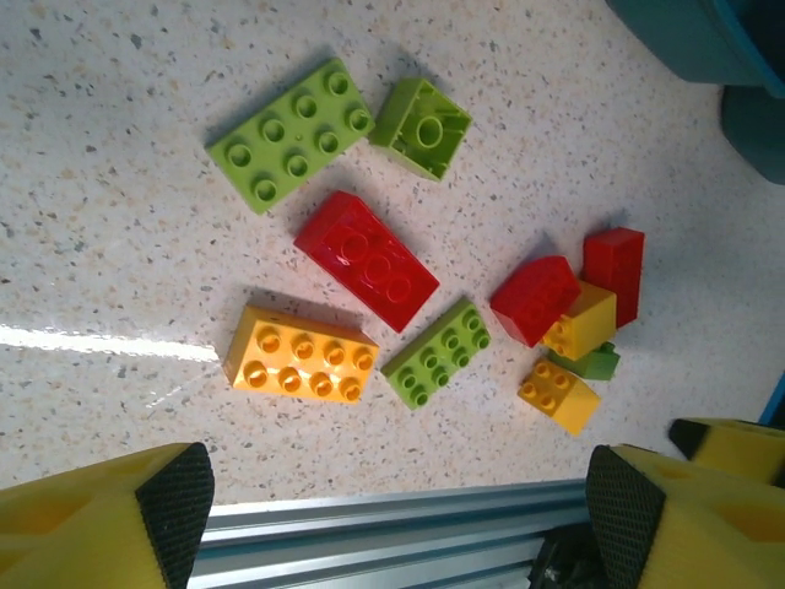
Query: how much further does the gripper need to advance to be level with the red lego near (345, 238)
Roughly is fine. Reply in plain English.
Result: 120 mm forward.
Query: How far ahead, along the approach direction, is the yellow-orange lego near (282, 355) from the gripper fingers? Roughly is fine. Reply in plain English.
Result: Around 103 mm forward.
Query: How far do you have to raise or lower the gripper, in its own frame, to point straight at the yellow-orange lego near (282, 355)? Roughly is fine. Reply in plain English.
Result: It's 44 mm down in the gripper's frame.
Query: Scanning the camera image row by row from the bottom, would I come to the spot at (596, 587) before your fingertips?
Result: Yes.
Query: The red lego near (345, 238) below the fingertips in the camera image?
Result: No.
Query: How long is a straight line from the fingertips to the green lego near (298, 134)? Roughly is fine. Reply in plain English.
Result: Approximately 141 mm.
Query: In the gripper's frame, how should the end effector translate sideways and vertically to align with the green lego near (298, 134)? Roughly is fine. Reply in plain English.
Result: It's 41 mm left and 43 mm up.
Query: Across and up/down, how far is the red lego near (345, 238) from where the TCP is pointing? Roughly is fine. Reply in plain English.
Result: Go 23 mm left and 3 mm up.
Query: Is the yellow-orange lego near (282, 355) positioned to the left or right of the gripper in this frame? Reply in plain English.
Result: Hmm, left.
